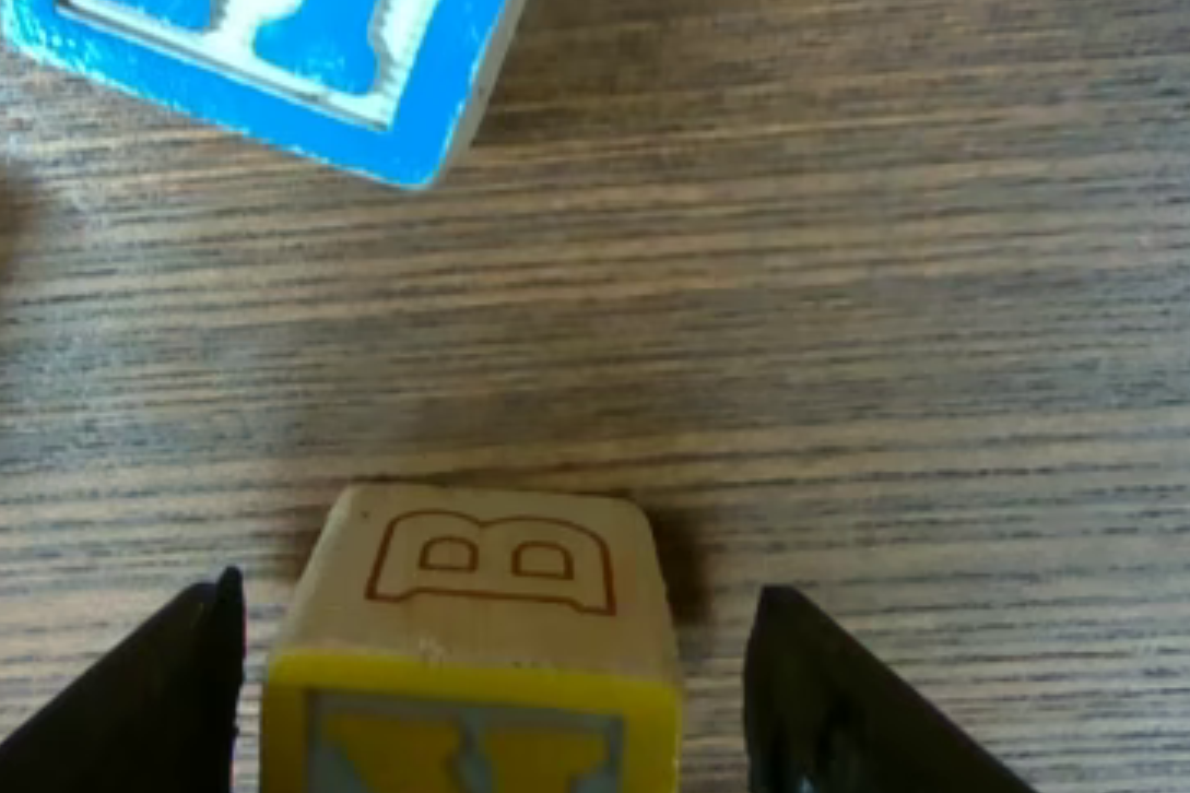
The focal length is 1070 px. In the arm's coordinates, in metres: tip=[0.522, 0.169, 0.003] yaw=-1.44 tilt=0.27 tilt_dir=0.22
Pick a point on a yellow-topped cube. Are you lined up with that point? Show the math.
Yellow-topped cube: pixel (476, 657)
Going straight down, the gripper lands at: (492, 636)
Gap right in the image: about -0.001 m
Gap up in the image: about 0.007 m
Image right, in the arm's axes = (cos(yaw), sin(yaw)) = (cos(-1.44), sin(-1.44)) = (0.130, -0.991)
Image up, in the arm's axes = (-sin(yaw), cos(yaw)) = (0.991, 0.130)
Move = gap right * image right + gap up * image up = -0.001 * (0.130, -0.991) + 0.007 * (0.991, 0.130) = (0.007, 0.002) m
Target = tip + move = (0.522, 0.169) + (0.007, 0.002) = (0.529, 0.171) m
Length of the move = sqrt(0.007^2 + 0.002^2) = 0.007 m
Lined up (within 0.02 m)? 0.007 < 0.02, so yes
